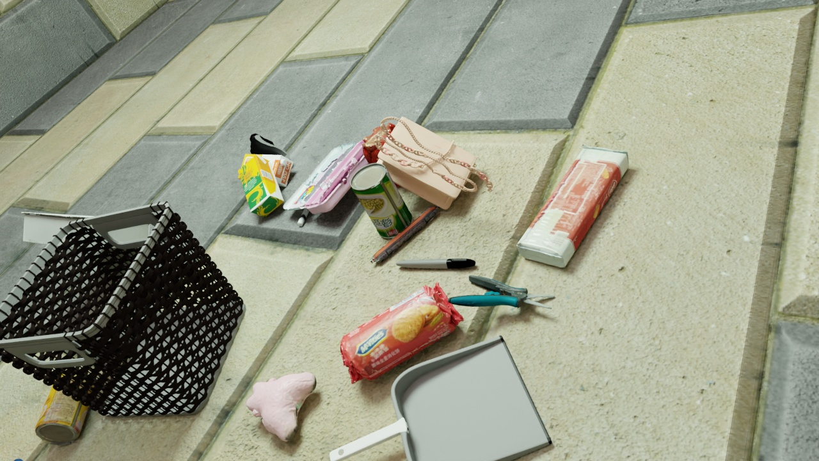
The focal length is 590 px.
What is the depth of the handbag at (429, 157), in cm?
96.8
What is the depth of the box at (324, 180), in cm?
117.1
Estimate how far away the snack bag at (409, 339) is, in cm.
82.4
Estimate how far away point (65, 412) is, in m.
0.956
